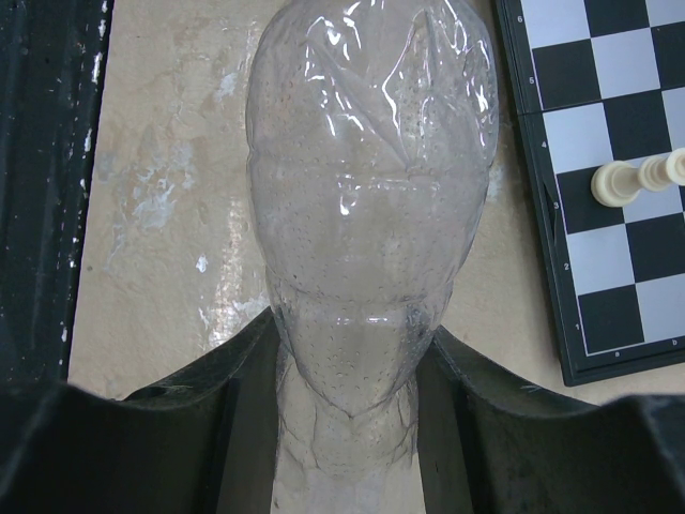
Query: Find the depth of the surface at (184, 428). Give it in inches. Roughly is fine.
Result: 2 in.
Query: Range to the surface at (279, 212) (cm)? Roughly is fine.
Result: 8 cm.
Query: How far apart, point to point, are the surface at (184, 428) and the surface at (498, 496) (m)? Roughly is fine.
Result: 0.05 m.
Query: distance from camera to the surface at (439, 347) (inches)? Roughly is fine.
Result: 4 in.
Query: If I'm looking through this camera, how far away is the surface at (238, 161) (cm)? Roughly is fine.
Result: 25 cm.
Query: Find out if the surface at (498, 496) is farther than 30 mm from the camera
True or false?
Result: True.
